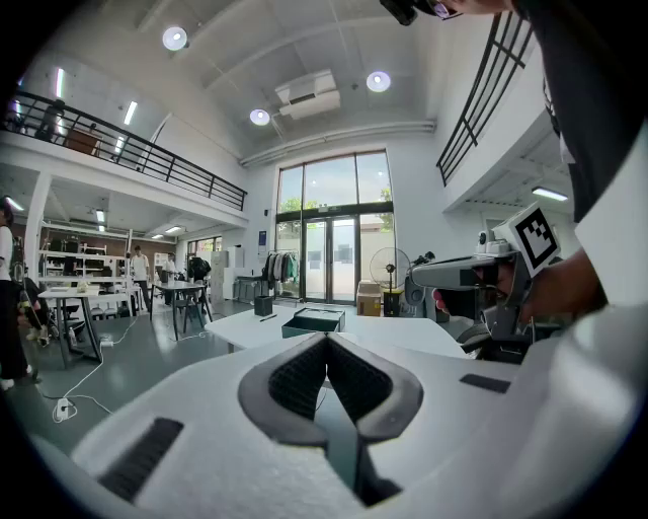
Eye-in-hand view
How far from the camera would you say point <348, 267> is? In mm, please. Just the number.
4068

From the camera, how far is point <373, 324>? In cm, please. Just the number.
80.5

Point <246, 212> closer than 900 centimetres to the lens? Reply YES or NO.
YES.

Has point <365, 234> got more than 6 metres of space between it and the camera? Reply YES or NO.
NO.

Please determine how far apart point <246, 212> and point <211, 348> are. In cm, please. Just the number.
437.3

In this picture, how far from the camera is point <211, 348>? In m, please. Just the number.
1.559

